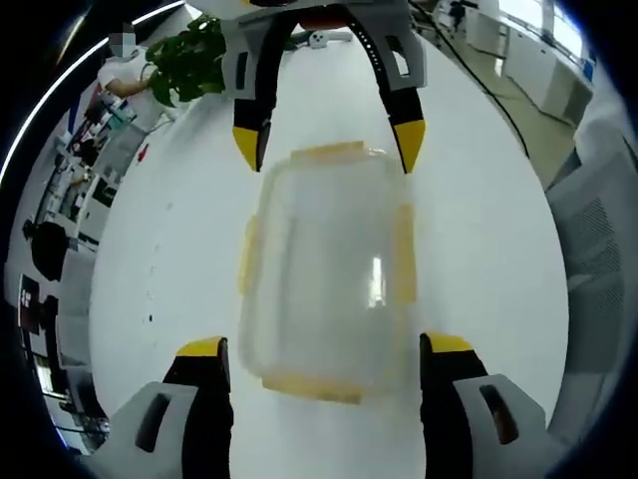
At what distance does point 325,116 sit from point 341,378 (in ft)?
1.116

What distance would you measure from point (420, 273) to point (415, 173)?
0.370ft

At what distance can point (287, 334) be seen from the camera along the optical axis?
188mm

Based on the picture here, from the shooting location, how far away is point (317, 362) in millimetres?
172

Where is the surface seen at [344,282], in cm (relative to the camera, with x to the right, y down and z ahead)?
(1.9, 3.9, 19.3)

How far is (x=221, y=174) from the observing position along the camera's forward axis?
0.989ft

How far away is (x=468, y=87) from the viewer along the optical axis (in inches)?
9.69

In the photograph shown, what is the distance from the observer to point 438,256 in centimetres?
17.8

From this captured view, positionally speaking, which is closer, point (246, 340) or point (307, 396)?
point (307, 396)

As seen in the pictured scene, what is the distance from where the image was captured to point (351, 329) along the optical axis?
17.6cm

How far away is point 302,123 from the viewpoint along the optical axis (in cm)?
29.4

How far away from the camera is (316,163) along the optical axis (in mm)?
254

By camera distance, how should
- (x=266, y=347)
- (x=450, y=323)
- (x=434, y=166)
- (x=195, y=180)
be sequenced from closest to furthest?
(x=450, y=323) → (x=266, y=347) → (x=434, y=166) → (x=195, y=180)

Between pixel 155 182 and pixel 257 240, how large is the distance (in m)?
0.409

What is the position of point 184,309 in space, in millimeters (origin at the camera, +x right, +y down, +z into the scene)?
(-188, 94, 230)

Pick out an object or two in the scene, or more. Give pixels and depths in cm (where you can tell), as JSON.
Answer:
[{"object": "person", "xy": [125, 69]}, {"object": "white table", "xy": [478, 199], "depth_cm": 18.3}, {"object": "green plant", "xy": [185, 65]}, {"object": "clear plastic container", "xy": [324, 269]}]

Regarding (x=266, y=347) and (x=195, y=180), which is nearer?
(x=266, y=347)

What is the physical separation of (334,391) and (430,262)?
148mm
